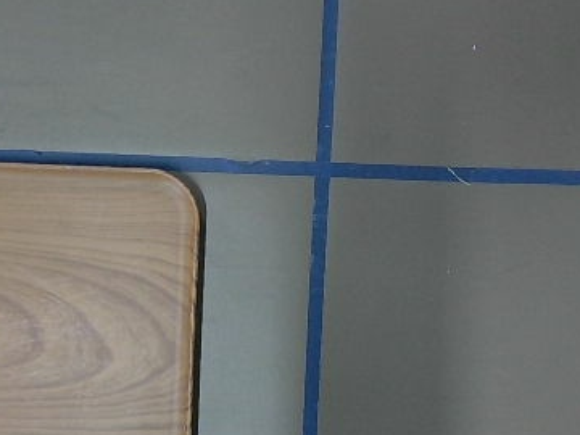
How far away does pixel <521, 34> sit from the point where this was shot? 50.5 cm
How far away does pixel <248, 256> sit from the point where this was shot? 50.8 cm
How far away does pixel <455, 366> sit from the point where this was shot? 52.0 cm
How far away does pixel <197, 253> sit from the point where this was shot? 49.9 cm
How far away does pixel <421, 256> sit from the point where this was shot? 51.3 cm
How far away does pixel <176, 37> sit from the point where this was shot? 49.5 cm
What is the depth value of pixel <240, 60>? 49.8 cm
I'd like to know the distance between pixel <421, 256> and pixel <248, 256>. 11.7 cm
